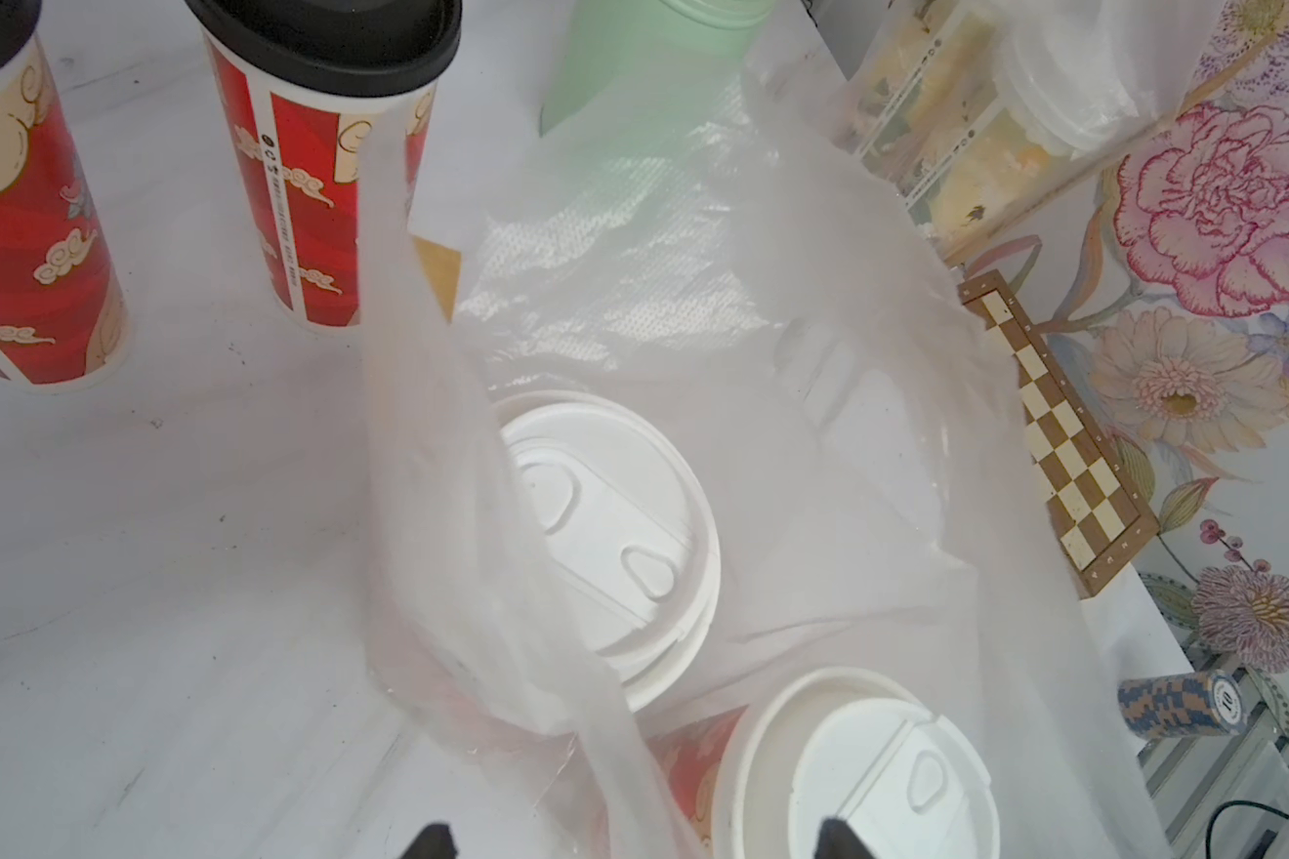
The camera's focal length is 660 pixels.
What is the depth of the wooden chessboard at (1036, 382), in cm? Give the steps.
Physical size ~ 24.4 cm
Edges: (985, 274), (1124, 565)
Apparent size = sqrt((1124 - 985)**2 + (565 - 274)**2) = 322 px
Distance = focal length * physical size / apparent size = 660 * 24.4 / 322 = 50.0 cm
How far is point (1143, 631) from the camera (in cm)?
53.0
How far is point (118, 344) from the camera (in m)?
0.299
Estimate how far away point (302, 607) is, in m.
0.304
